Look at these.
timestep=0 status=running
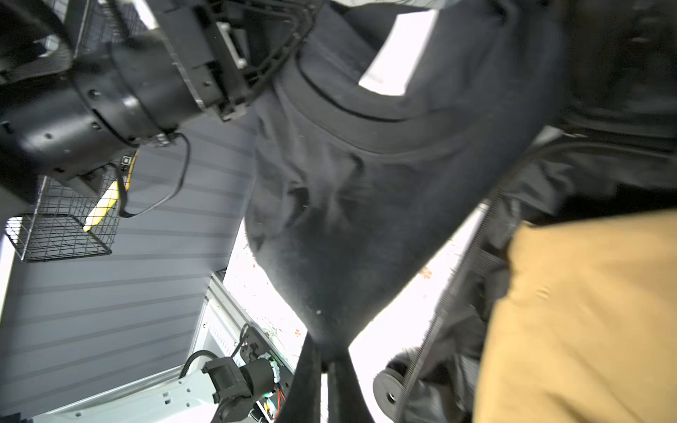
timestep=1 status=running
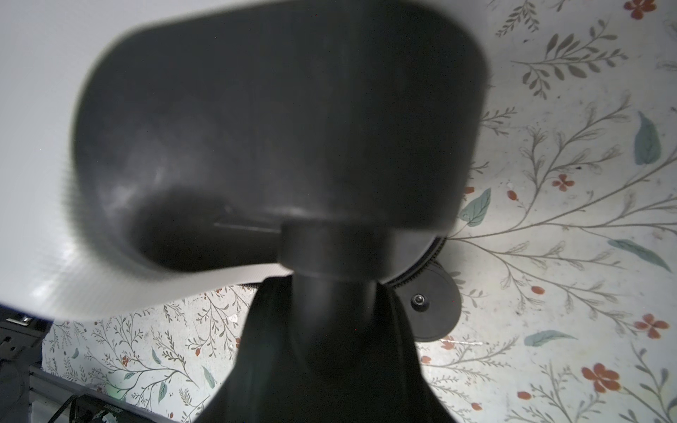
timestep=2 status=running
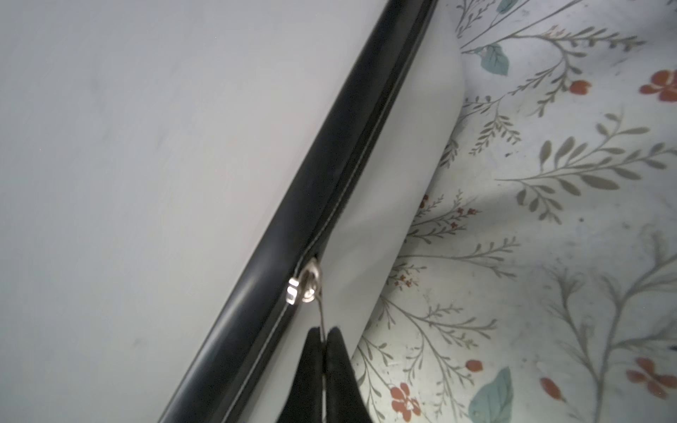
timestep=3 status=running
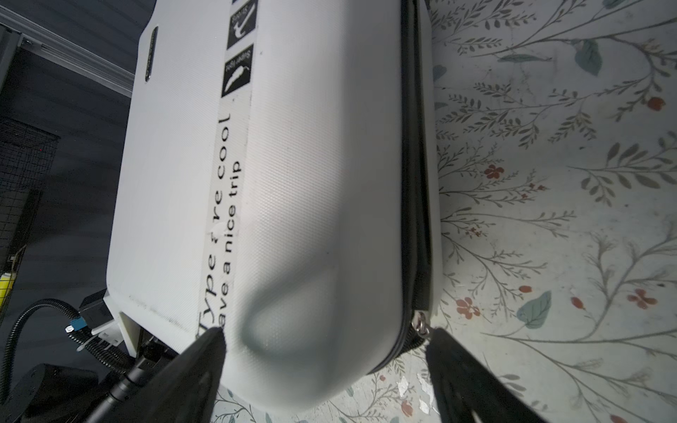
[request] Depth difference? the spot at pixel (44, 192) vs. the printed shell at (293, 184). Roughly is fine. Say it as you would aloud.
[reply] Forty-four centimetres.
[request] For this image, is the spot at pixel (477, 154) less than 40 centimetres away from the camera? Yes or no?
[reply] Yes.
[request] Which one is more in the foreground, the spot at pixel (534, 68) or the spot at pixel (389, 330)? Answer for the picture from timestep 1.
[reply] The spot at pixel (389, 330).
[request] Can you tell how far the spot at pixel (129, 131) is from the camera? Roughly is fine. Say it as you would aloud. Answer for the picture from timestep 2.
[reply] Six centimetres.
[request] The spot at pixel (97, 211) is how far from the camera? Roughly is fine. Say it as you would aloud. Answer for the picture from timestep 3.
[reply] Sixty centimetres.
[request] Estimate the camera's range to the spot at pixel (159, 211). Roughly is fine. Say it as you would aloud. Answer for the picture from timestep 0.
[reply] Fifty-two centimetres.
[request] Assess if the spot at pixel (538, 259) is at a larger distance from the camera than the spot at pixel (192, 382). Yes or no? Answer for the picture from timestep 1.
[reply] No.
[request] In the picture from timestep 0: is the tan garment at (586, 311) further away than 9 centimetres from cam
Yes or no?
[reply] Yes.
